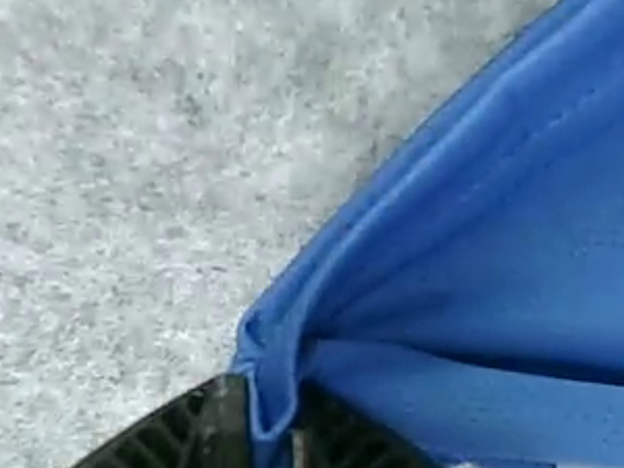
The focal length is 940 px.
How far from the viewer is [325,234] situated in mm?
130

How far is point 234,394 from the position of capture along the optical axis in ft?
0.402

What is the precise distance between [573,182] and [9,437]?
102 millimetres

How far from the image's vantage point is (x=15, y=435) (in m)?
0.161

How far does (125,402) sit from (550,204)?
0.252 feet

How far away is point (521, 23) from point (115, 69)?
0.189ft

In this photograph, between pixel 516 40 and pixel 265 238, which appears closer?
pixel 516 40

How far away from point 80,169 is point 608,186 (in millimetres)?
76

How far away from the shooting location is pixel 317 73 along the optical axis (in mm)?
136

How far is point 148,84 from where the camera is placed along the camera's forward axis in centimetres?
13.6

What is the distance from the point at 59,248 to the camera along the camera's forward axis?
0.482 feet

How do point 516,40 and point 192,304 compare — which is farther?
point 192,304

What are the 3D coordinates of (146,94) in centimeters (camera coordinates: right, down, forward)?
(-2.4, -2.0, 13.7)

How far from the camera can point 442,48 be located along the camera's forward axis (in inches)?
5.30

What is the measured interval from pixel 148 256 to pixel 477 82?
0.058 meters

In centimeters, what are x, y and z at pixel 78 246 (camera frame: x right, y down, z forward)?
(-3.6, 0.2, 14.7)

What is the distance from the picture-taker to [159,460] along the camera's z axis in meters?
0.110

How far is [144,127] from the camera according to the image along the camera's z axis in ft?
0.456

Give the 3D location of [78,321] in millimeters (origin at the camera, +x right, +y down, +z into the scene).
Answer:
(-38, 14, 152)

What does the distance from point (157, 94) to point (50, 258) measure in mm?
32
